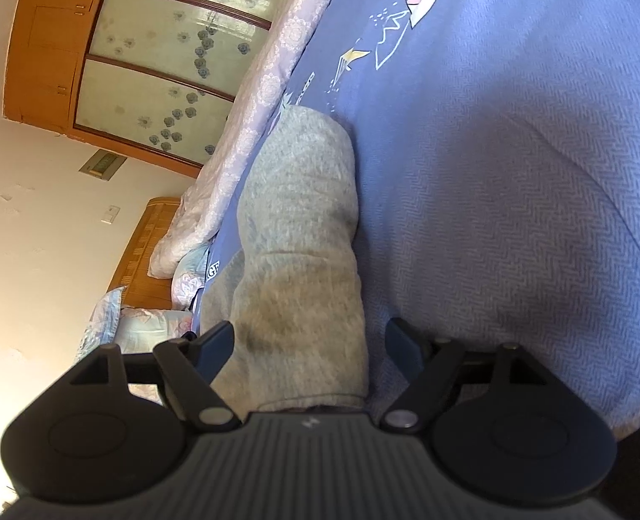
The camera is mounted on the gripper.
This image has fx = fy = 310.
> Does point (340,281) sit beyond the 17 inches mark from the camera?
A. Yes
B. No
B
> Which has the larger distance to the camera, point (171,105) or point (132,17)?
A. point (171,105)
B. point (132,17)
A
> the camera and point (131,245) less than 100 inches apart?
A. Yes
B. No
A
> What is the depth value of point (528,186)?
A. 4.4 inches
B. 9.4 inches
C. 20.0 inches
A
> Need depth of point (355,291) from the camera.
A. 7.3 inches
B. 12.7 inches
A
> please estimate depth for point (455,310)
A. 5.4 inches
B. 11.6 inches
C. 3.7 inches
D. 7.9 inches
A
> Report the point-to-point distance between point (171,105) and point (355,291).
A. 52.4 inches
B. 97.1 inches
C. 180.0 inches
D. 28.2 inches
B
